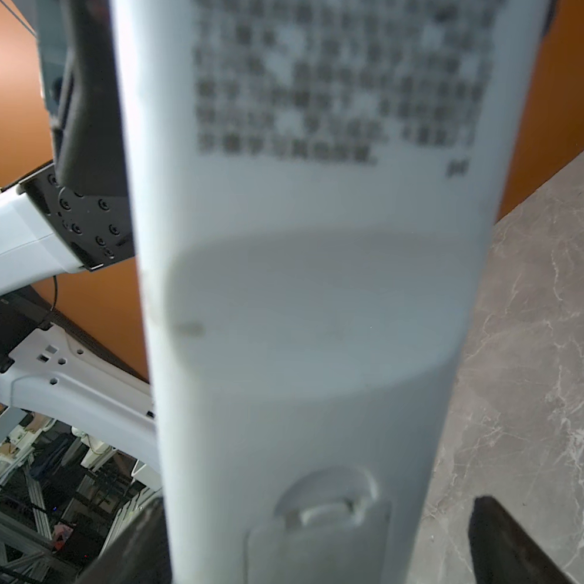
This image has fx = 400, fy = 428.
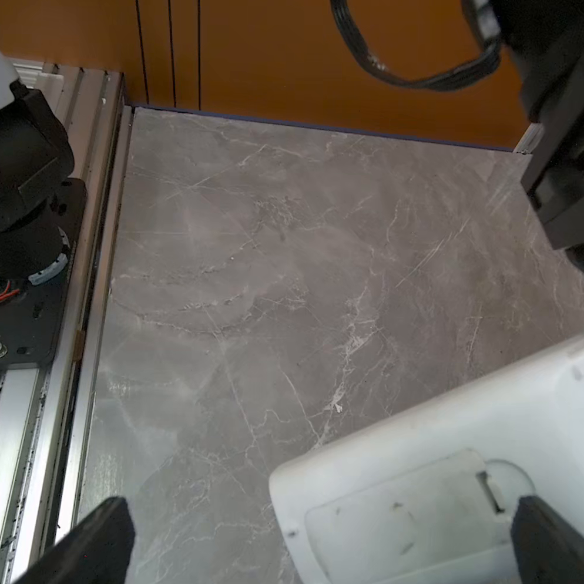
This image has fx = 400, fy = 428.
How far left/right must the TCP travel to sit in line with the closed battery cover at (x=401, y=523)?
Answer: 2.2 centimeters right, approximately.
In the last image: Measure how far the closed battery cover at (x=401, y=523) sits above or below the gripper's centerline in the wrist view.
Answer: Moving 2.0 centimeters down aligns it.
